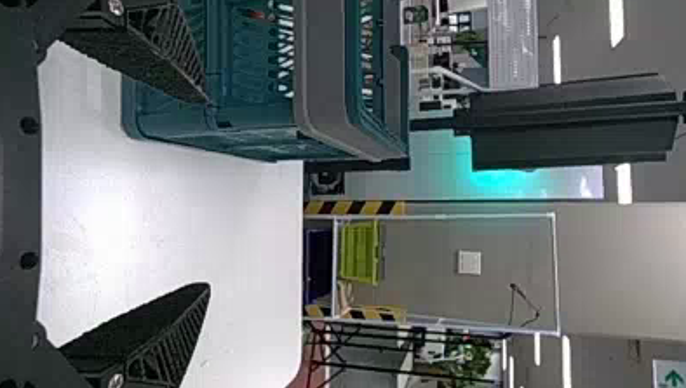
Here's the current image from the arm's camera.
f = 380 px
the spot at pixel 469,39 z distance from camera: 6.87 m
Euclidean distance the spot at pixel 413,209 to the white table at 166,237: 1.99 m
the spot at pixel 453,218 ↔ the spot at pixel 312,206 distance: 0.90 m
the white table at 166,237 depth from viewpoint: 0.43 m
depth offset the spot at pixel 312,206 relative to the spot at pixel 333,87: 2.17 m
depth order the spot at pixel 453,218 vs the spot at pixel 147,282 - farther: the spot at pixel 453,218
